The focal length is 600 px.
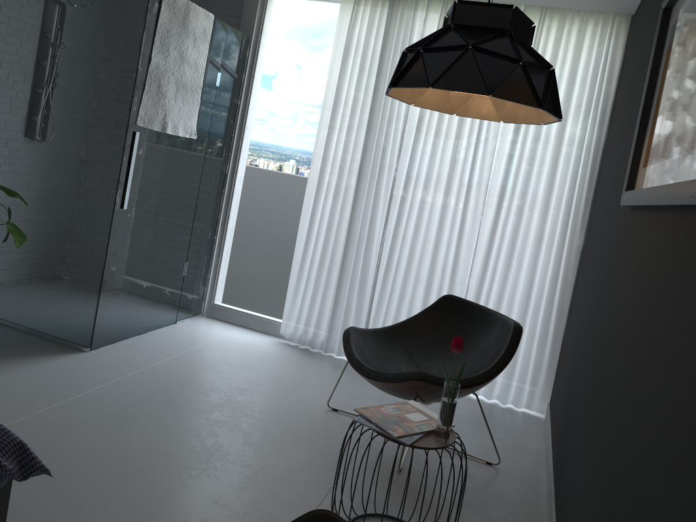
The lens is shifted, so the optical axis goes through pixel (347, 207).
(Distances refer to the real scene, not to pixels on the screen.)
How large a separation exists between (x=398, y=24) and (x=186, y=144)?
1605 mm

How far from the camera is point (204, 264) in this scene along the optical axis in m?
4.42

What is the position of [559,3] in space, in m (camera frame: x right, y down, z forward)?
(1.25, -1.21, 3.54)

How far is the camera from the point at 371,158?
4.11 metres

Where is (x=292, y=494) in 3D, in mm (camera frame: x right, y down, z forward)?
(-216, 1119, 2339)

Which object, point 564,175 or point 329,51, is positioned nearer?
point 564,175

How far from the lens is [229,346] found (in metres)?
3.93

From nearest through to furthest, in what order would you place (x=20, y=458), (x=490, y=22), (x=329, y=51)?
1. (x=20, y=458)
2. (x=490, y=22)
3. (x=329, y=51)

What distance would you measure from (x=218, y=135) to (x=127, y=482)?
8.33 ft

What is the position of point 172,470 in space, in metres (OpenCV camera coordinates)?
(-0.69, 1.03, 2.35)

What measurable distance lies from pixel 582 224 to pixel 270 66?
2437 mm

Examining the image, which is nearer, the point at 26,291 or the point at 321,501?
the point at 321,501

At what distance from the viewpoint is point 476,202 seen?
3846 millimetres

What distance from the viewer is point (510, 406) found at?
12.5ft

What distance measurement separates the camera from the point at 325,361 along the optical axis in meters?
4.00

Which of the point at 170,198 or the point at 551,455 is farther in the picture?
the point at 170,198

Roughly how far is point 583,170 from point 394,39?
4.92ft

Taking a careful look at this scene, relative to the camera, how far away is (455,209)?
12.7ft

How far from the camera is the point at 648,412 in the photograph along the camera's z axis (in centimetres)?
126

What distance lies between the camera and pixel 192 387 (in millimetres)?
3170

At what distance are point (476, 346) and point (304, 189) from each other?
1.76 metres

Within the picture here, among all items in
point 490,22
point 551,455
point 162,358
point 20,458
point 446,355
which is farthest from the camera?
point 162,358

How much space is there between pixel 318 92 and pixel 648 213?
2926 millimetres
